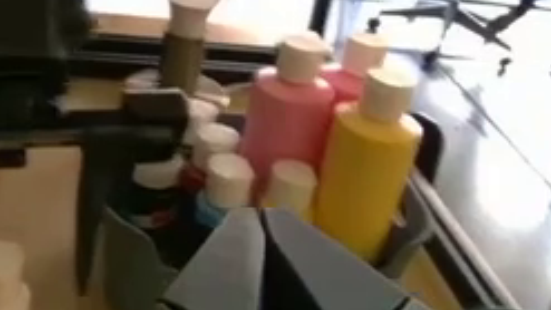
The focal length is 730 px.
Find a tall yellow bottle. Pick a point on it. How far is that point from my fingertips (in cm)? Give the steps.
Where the fingertips would meet: pixel (272, 232), depth ≈ 10.9 cm
Tall yellow bottle: pixel (373, 141), depth ≈ 40.2 cm
Forward = object depth - fingertip depth = 40.2 - 10.9 = 29.3 cm
Right of the fingertips ≈ 8.4 cm
Down from the fingertips ≈ 0.0 cm
Total distance = sqrt(forward^2 + right^2 + down^2) = sqrt(29.3^2 + 8.4^2 + 0.0^2) = 30.5 cm
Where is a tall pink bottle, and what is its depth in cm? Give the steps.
Position in the image: (293, 97)
Opposite edges: (248, 105), (329, 120)
Apparent size = sqrt((329 - 248)^2 + (120 - 105)^2) = 82 px
Actual size ≈ 4.9 cm
Distance from the camera = focal length * actual size / apparent size = 730 * 4.9 / 82 = 43.6 cm
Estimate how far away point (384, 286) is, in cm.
7.8
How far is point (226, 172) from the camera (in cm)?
41.6
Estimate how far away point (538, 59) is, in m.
3.498
